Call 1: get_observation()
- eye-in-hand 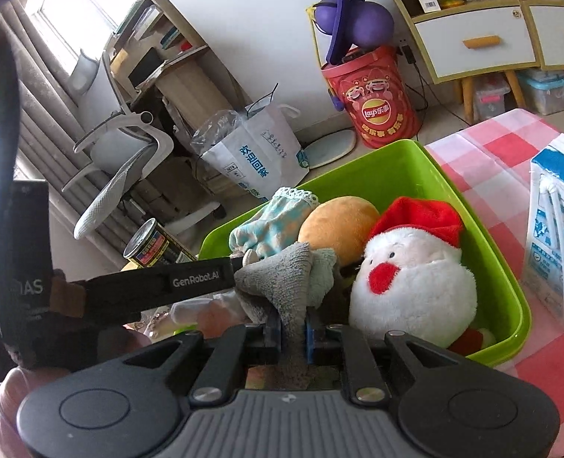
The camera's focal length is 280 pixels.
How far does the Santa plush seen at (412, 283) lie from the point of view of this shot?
The Santa plush seen at (412, 283) sits about 0.116 m away.
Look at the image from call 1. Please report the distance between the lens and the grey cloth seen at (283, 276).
Estimated at 0.132 m.
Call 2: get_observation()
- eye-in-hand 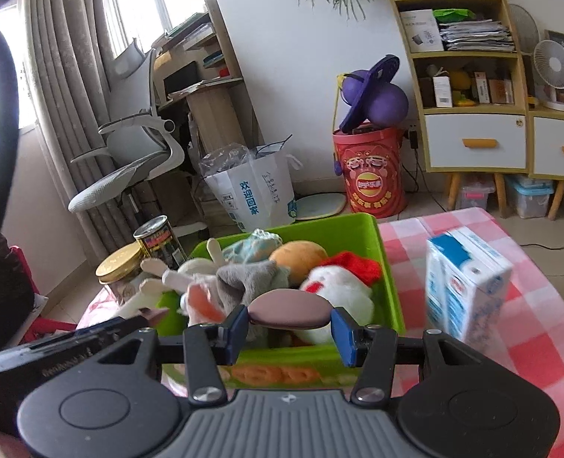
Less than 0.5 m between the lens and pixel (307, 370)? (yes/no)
Yes
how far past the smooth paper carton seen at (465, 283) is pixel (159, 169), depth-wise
My estimate is 0.924 m.
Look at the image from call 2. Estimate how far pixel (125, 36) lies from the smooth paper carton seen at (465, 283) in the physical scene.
roughly 2.272 m
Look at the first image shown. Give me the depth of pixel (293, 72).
Pixel (293, 72) sits about 1.063 m away.
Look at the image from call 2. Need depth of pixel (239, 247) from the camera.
The depth is 0.338 m.
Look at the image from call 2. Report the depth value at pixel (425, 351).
Roughly 0.072 m from the viewpoint.
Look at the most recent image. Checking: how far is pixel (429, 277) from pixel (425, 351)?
Approximately 0.151 m.
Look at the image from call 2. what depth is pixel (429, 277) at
Close to 0.203 m.
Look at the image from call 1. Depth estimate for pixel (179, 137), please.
Roughly 1.109 m.
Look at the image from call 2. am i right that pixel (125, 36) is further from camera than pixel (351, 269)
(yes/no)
Yes
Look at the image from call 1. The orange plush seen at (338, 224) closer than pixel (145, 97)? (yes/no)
Yes
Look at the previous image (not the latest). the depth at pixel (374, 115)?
About 0.848 m from the camera.
